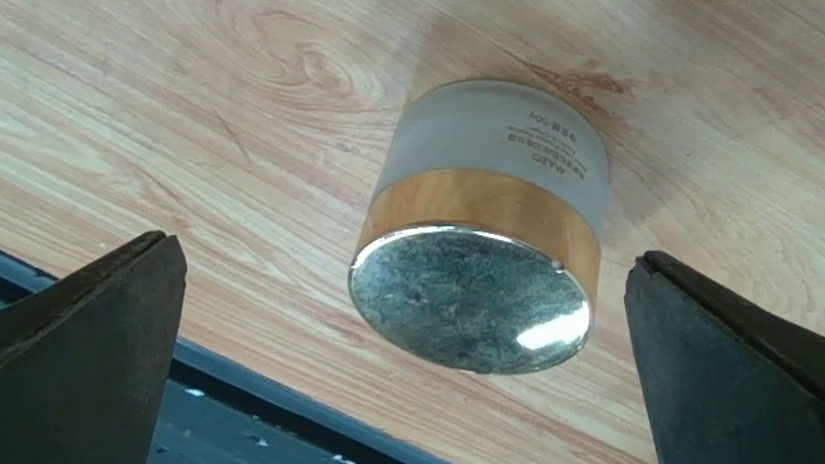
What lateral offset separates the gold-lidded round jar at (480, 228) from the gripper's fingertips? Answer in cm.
I'd say 1.6 cm right.
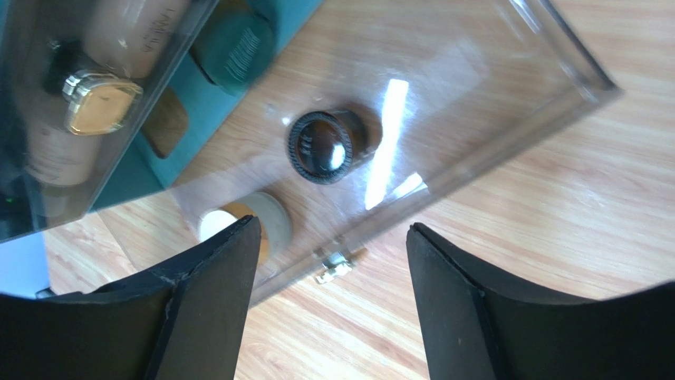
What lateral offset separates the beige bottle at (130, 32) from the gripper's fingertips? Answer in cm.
I'd say 8.9 cm left.
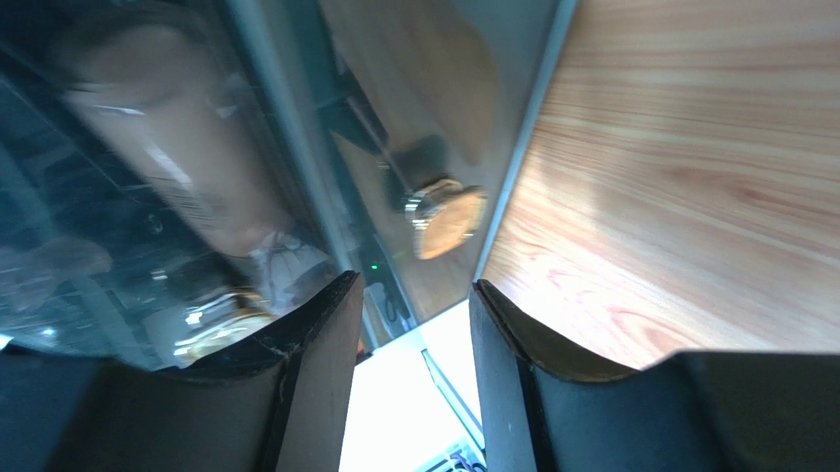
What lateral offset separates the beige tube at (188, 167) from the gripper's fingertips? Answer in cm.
I'd say 5.2 cm left.
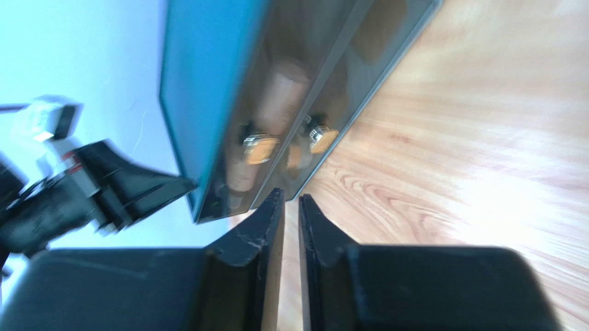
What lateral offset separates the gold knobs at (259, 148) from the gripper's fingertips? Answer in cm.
I'd say 3.0 cm left.
